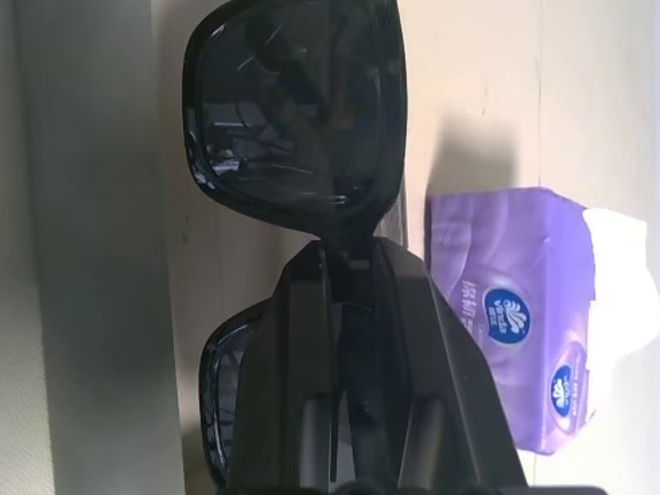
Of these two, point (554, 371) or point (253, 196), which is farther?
point (554, 371)

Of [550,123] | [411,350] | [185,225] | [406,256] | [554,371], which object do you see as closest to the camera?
[411,350]

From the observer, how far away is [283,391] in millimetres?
85

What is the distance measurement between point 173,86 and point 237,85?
0.051 m

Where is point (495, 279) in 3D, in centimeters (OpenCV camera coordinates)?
(7.9, 1.5, 25.8)

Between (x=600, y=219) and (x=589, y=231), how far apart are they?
0.015m

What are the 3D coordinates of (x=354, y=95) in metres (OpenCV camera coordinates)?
(0.006, -0.036, 0.125)

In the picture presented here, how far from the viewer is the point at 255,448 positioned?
0.252 ft

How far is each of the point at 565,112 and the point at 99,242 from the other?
0.467 metres

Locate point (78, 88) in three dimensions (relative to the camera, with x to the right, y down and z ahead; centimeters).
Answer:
(-6.1, -3.9, 12.5)

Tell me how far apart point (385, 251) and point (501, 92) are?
29.8 centimetres

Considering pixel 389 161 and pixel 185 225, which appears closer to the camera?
pixel 389 161

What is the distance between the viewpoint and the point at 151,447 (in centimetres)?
13.1

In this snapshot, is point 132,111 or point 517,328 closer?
point 132,111

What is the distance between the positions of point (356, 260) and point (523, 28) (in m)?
0.363

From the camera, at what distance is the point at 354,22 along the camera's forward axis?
0.124m

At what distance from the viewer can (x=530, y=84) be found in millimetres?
417

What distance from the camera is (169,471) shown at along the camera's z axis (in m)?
0.134

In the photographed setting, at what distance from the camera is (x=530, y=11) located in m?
0.422

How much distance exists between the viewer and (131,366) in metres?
0.129

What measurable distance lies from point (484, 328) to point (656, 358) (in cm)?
66.8

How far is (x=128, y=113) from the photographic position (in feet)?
0.421

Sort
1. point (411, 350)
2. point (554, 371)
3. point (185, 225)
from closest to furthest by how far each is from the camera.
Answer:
point (411, 350)
point (185, 225)
point (554, 371)
